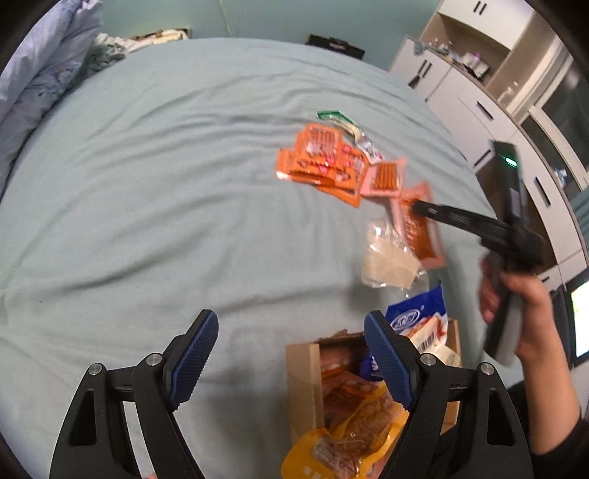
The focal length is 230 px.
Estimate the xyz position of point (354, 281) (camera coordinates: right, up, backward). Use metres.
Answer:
(0.072, -0.035, -0.255)

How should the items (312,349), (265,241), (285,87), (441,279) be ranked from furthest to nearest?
(285,87), (441,279), (265,241), (312,349)

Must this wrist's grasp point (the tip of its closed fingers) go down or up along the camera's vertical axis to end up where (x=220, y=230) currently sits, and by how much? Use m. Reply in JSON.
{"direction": "up", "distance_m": 0.057}

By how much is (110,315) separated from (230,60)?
0.63 meters

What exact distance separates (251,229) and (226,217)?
1.24 inches

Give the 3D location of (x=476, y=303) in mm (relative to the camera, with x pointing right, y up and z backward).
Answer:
(325, -93, -294)

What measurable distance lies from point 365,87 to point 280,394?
2.439ft

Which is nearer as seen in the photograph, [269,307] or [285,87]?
[269,307]

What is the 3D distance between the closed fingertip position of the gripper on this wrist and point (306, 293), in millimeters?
106

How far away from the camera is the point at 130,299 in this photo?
7.23 inches

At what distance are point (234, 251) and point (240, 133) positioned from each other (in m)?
0.20

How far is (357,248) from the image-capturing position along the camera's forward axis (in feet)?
0.90

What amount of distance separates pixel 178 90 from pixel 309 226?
0.39m

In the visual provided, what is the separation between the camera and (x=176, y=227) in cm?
22.7

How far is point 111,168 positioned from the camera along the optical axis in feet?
0.77

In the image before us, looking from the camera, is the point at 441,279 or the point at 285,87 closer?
the point at 441,279

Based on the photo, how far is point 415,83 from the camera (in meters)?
1.13

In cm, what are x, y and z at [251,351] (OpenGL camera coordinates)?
(-3.8, -9.5, -19.7)

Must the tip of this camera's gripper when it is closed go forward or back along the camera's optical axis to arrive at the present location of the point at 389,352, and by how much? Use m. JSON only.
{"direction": "back", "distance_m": 0.049}

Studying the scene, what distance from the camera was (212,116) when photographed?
1.030ft

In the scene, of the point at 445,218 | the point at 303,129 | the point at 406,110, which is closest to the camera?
the point at 445,218

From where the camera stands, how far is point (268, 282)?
0.754 ft

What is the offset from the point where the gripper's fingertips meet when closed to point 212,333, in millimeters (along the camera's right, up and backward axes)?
(-39, -7, 27)

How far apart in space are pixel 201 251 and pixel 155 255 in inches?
2.01

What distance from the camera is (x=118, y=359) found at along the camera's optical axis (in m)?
0.15

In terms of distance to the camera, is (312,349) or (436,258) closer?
(312,349)

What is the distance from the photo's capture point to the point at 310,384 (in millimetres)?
139
